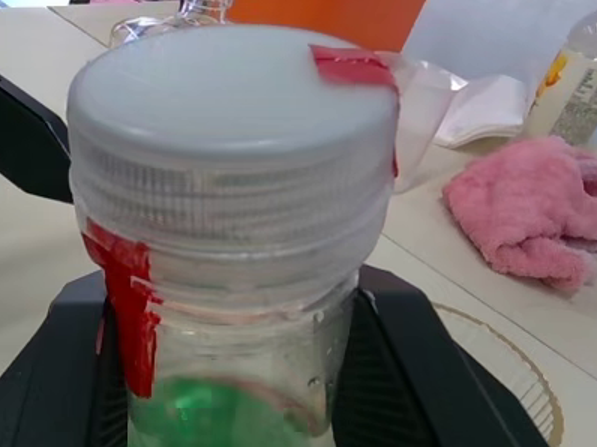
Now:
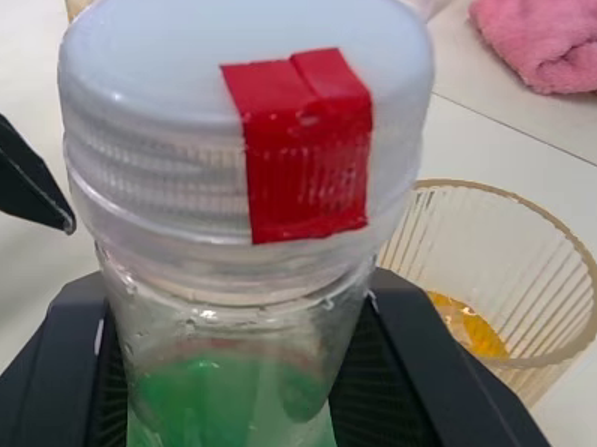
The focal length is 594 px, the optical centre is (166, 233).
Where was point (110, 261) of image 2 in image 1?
moved
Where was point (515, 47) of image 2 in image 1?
[479, 227]
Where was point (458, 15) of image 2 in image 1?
[432, 192]
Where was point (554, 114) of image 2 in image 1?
[508, 291]
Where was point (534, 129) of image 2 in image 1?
[491, 300]
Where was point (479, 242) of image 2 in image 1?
hidden
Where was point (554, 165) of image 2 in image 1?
[506, 334]
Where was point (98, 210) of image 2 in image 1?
moved
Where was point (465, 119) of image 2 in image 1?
[432, 278]
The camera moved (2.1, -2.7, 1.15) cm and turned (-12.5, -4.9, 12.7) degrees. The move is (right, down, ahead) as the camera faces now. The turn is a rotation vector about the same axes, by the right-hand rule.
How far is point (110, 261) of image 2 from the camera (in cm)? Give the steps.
Match in image 1: it moved, so can't triangulate
Depth ~ 6.7 cm
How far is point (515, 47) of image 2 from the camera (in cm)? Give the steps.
Match in image 1: (479, 227)
Lens distortion: small
Corrected for the turn = (479, 227) rotated by (12.5, 4.9, -12.7) degrees = (537, 10)
Parallax in y = 10 - 47 = -37 px
Pixels from centre = 10 - 233 = -223 px
Depth = (focal length * move down - pixels from centre * move ahead) / parallax = (594 * (-2.7) - (-223) * 1.15) / (-37) = (-1603.8 - (-256.45)) / (-37) = -1347.35 / (-37) = 36.4 cm
